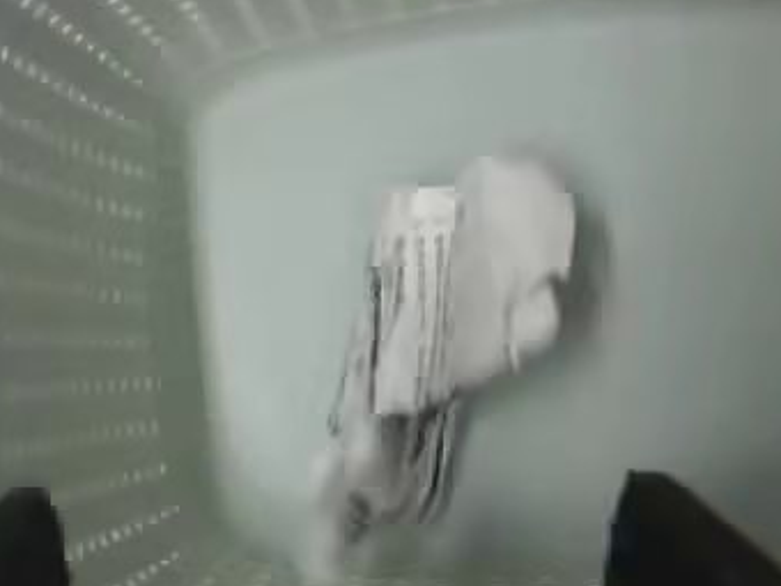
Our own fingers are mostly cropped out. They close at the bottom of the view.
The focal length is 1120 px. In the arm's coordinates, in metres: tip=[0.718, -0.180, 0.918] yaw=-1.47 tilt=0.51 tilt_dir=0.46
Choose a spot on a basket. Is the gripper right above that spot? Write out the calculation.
Basket: pixel (21, 171)
Going straight down, the gripper lands at: (440, 474)
Offset right in the picture: about -0.072 m
Offset up in the picture: about 0.060 m
Picture right, in the arm's axes = (cos(yaw), sin(yaw)) = (cos(-1.47), sin(-1.47)) = (0.101, -0.995)
Picture up, in the arm's axes = (-sin(yaw), cos(yaw)) = (0.995, 0.101)
Move = offset right * picture right + offset up * picture up = -0.072 * (0.101, -0.995) + 0.060 * (0.995, 0.101) = (0.052, 0.078) m
Target = tip + move = (0.718, -0.180) + (0.052, 0.078) = (0.770, -0.102) m
Distance to move = sqrt(0.052^2 + 0.078^2) = 0.094 m
Lined up (within 0.02 m)? 0.094 >= 0.02, so no
